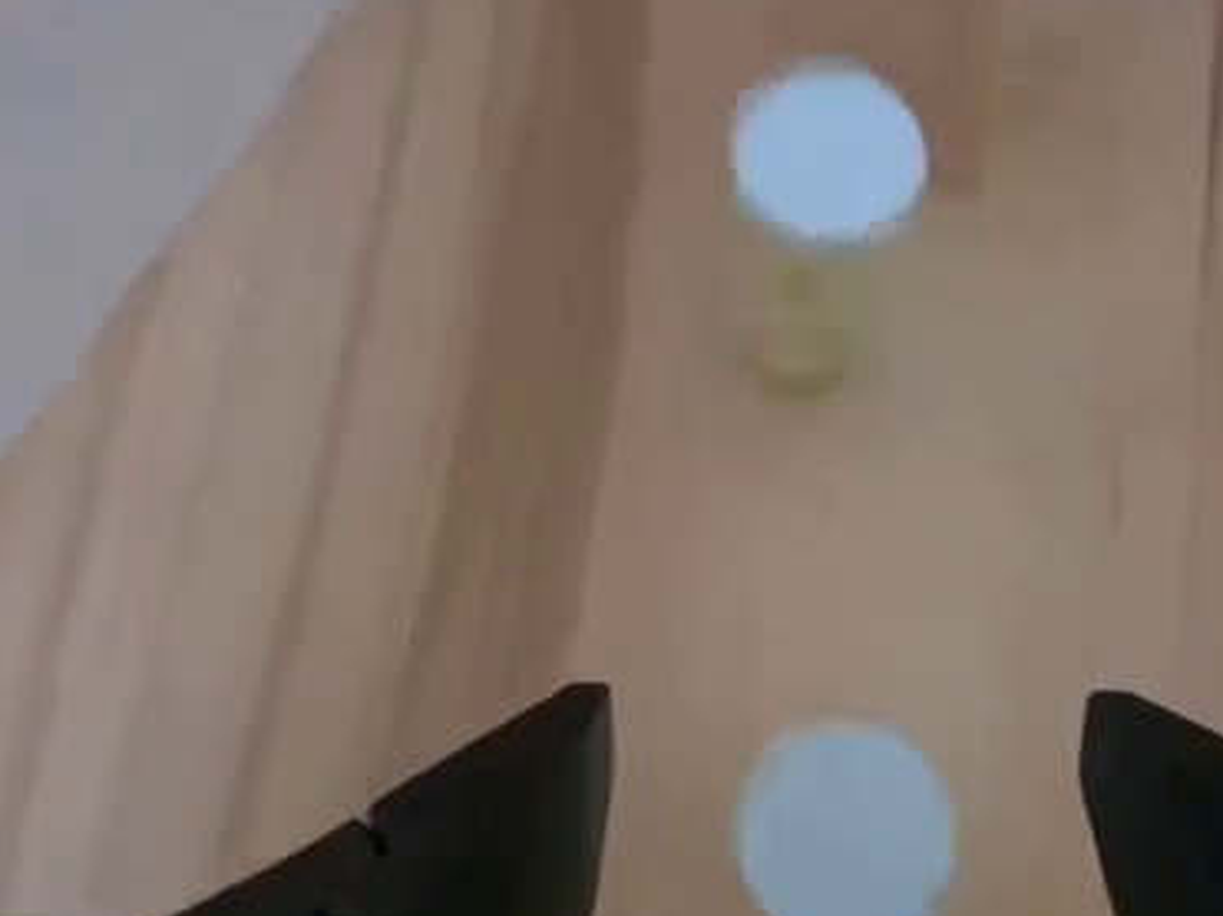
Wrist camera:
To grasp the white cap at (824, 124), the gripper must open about 25 mm.
